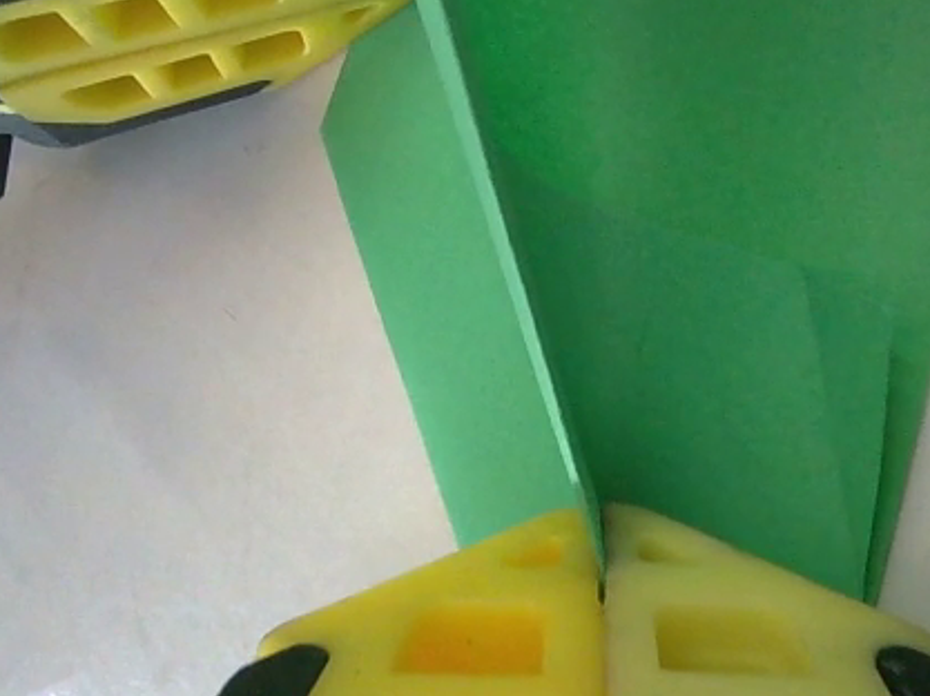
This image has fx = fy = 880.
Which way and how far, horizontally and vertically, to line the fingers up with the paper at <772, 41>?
1.8cm to the right / 4.9cm up.
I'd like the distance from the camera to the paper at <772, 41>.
About 9.3cm.
